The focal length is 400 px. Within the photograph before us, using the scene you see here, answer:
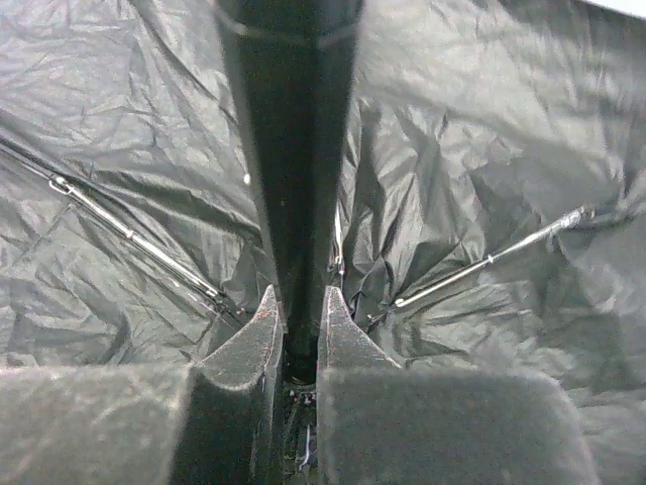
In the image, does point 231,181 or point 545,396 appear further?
point 231,181

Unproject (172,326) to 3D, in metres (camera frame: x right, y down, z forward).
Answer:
(-0.103, 0.055, 0.265)

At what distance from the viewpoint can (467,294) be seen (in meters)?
0.281

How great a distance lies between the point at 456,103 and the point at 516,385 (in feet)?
1.095

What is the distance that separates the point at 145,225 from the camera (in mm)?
283

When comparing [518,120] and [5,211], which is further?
[518,120]

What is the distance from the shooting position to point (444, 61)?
0.340 m

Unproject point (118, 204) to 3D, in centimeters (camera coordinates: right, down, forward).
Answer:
(-14.9, -2.9, 28.4)

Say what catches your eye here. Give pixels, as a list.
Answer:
- shaft (288, 152)

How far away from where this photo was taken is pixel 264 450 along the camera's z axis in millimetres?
77

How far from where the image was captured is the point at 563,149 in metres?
0.309

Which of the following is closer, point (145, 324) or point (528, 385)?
point (528, 385)

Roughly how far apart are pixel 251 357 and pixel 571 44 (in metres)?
0.381

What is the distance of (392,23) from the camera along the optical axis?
14.09 inches

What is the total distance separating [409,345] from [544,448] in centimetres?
25.0

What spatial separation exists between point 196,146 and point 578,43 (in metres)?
0.324

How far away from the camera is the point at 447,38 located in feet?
1.132

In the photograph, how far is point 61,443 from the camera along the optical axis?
0.100 feet
